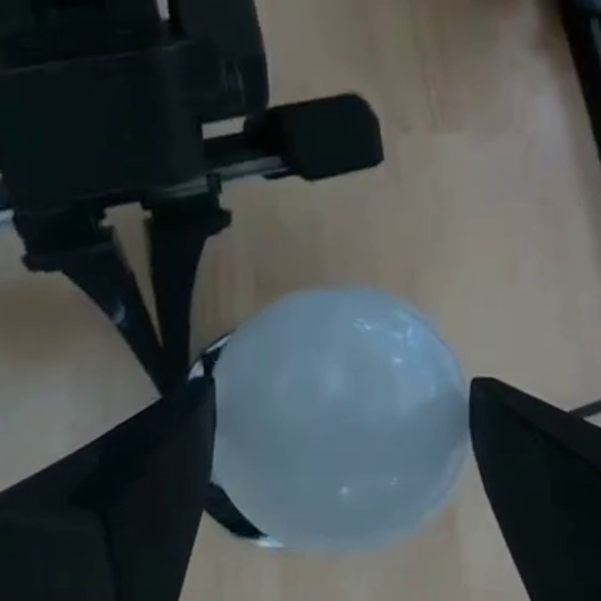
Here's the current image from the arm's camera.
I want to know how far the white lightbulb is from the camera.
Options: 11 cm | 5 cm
11 cm
